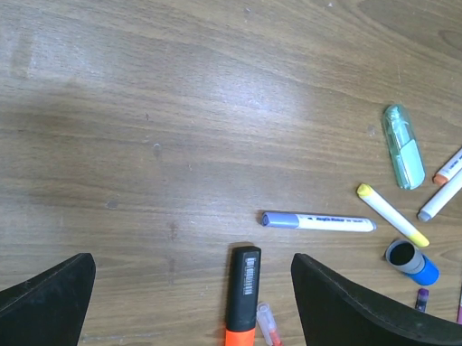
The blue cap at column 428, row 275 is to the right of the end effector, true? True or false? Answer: True
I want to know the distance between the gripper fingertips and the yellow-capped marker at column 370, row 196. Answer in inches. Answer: 9.3 inches
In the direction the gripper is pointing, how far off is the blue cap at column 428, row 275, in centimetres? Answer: 10.6 centimetres
